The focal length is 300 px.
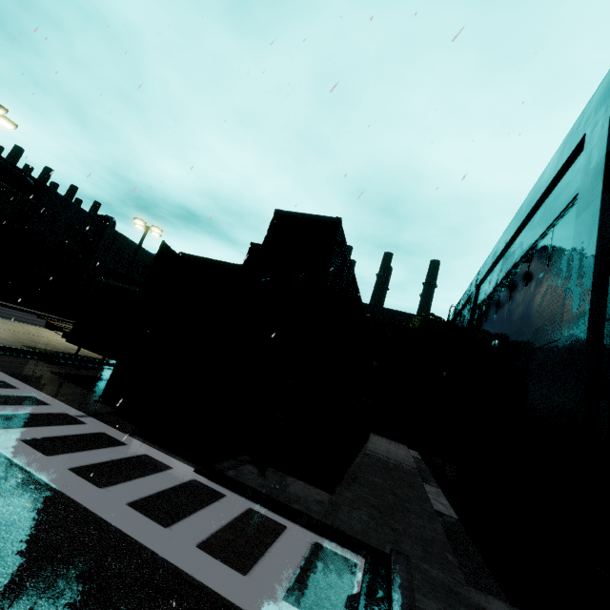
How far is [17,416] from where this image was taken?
6.78 metres

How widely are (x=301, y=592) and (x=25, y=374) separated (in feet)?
37.4

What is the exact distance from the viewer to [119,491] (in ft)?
17.0

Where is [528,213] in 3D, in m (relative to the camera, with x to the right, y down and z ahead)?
(7.55, -3.08, 10.30)

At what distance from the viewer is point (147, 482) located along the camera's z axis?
5777 mm

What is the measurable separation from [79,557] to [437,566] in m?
5.87

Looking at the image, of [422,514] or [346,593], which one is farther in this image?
[422,514]

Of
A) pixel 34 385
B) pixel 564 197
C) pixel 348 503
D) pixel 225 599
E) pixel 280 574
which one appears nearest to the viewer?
pixel 225 599

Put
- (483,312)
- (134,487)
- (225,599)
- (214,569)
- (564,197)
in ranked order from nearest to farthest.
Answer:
1. (225,599)
2. (214,569)
3. (134,487)
4. (564,197)
5. (483,312)

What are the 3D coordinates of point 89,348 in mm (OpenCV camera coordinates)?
(-8190, 1645, 11570)

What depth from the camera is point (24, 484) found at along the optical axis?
4539mm

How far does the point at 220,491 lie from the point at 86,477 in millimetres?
2494

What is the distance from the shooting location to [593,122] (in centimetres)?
696

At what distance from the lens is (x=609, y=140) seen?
6.10m

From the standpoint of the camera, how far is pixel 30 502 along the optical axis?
4.20 meters

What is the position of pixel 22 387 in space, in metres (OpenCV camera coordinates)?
(-8.20, 2.39, 8.85)

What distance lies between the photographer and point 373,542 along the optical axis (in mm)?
5789

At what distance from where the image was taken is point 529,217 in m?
10.5

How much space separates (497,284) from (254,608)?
13.6 meters

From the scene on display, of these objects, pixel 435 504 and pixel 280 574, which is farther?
pixel 435 504

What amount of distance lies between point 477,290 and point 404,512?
483 inches

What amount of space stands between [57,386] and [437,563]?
11.8m
